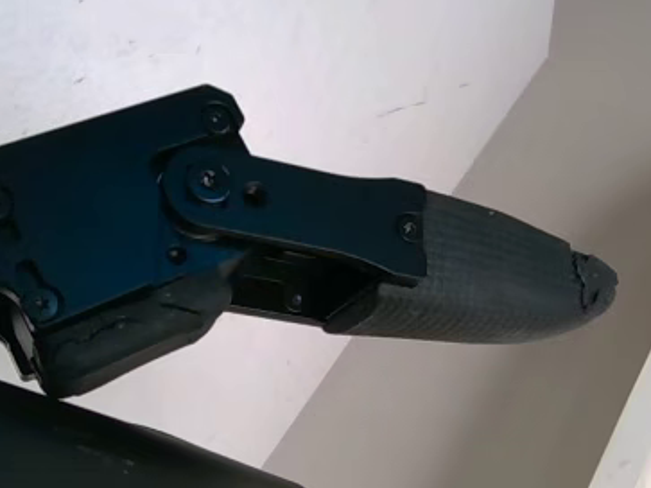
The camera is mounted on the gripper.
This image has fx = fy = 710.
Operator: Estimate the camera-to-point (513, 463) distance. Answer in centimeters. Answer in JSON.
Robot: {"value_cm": 72.3}
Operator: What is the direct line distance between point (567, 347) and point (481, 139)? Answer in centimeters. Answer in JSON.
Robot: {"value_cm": 27.4}
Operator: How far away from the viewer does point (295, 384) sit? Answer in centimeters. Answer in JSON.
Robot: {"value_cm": 69.0}
